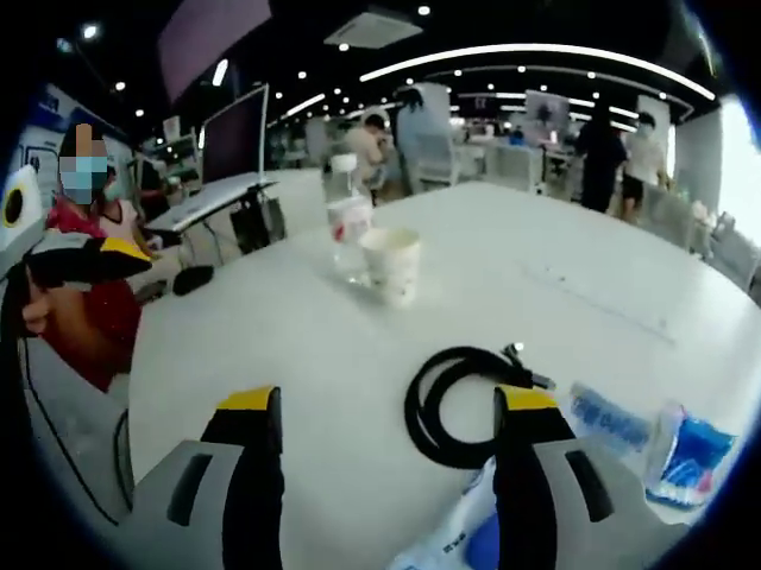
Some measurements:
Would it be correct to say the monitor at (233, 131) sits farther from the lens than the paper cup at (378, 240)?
Yes
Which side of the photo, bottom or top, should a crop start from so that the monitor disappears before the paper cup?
Top
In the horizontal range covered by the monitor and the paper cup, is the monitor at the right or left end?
Left
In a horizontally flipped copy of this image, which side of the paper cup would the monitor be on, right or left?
Right
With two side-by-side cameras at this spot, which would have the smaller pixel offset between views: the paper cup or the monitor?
The monitor
